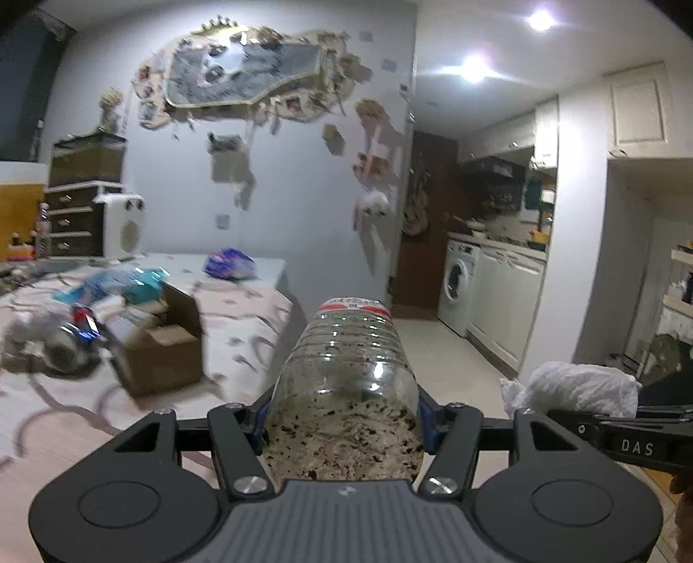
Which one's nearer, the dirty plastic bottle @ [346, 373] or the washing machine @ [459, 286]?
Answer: dirty plastic bottle
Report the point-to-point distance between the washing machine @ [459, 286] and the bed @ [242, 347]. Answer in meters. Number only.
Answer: 2.72
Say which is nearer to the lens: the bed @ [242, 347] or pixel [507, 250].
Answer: bed @ [242, 347]
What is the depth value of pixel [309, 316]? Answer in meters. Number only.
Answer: 1.29
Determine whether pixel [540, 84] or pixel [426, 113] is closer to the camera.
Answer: pixel [540, 84]
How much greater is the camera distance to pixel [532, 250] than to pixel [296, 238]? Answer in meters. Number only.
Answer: 0.62
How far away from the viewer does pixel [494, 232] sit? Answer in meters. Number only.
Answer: 3.04
